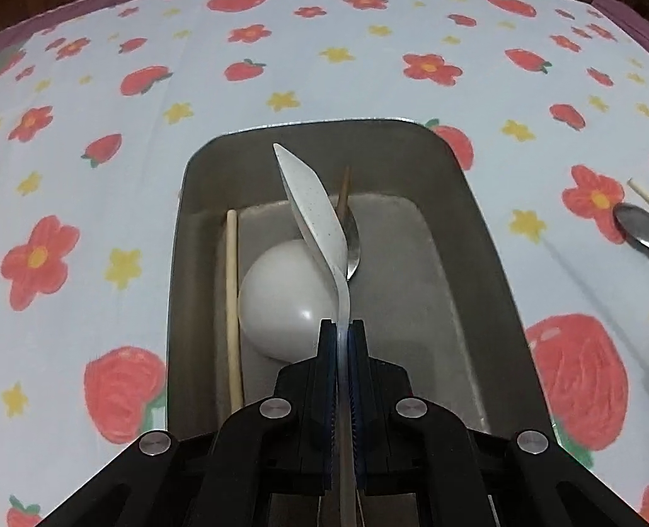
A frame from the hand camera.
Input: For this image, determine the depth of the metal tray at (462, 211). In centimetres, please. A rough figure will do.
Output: 16 centimetres or so.
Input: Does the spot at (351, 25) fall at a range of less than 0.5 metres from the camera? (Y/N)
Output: Y.
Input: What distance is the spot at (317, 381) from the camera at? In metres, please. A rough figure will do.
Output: Around 0.09 metres.
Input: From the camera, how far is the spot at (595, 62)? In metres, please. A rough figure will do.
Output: Its depth is about 0.34 metres.
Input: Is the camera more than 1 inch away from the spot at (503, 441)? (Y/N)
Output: Y.
